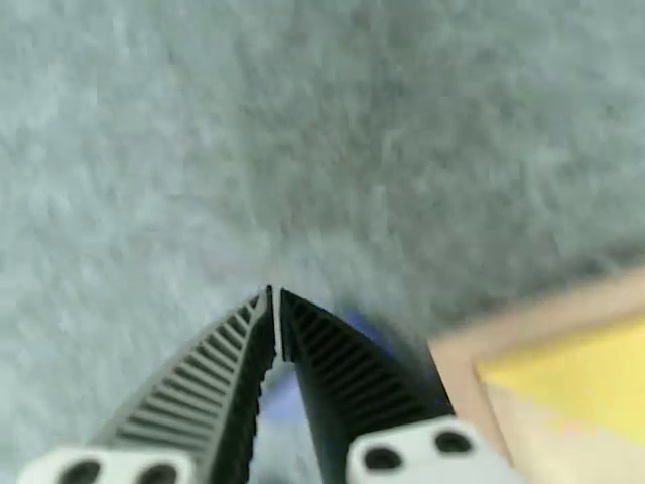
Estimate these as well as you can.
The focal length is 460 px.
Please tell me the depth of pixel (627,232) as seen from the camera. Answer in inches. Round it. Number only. 5
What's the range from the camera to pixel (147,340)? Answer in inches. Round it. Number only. 6
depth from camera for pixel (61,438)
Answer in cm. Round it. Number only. 17
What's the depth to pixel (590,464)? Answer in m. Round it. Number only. 0.14
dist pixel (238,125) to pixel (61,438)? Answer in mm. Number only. 128
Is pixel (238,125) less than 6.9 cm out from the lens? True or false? False
